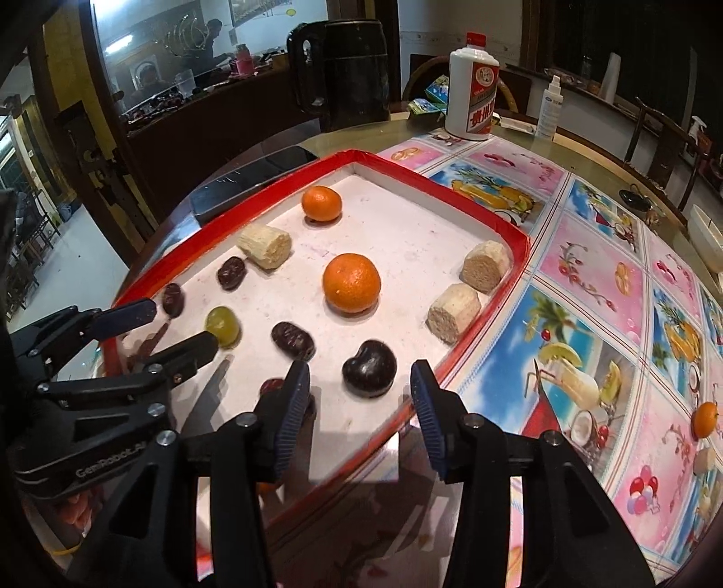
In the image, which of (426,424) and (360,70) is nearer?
(426,424)

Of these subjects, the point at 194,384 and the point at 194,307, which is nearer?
the point at 194,384

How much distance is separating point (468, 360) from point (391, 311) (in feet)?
0.19

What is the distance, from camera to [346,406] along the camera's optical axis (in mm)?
146

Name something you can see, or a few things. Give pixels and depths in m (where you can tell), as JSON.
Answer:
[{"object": "spray bottle", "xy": [551, 109], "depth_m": 0.367}, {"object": "red-rimmed white tray", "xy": [434, 186], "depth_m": 0.220}, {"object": "large orange", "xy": [351, 283], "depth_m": 0.158}, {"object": "green grape", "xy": [223, 324], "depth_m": 0.158}, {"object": "dark plum", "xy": [369, 367], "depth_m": 0.137}, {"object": "small orange", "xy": [706, 419]}]

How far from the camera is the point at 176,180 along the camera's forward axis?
904 mm

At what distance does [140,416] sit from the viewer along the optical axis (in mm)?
70

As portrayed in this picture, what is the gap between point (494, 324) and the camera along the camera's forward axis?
17.3 centimetres

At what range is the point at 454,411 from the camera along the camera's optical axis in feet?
0.28

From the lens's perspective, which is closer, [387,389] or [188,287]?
[387,389]

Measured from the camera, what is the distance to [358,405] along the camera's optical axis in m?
0.15

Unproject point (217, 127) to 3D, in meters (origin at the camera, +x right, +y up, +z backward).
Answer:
(-0.585, 0.703, -0.883)

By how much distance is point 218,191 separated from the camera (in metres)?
0.28

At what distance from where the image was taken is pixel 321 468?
0.416 feet

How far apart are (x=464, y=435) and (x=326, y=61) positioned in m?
0.55

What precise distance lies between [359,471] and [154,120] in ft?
4.07

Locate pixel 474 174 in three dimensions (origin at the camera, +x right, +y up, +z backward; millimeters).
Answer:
(139, 147, -291)

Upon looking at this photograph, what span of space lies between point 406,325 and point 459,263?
0.07 metres
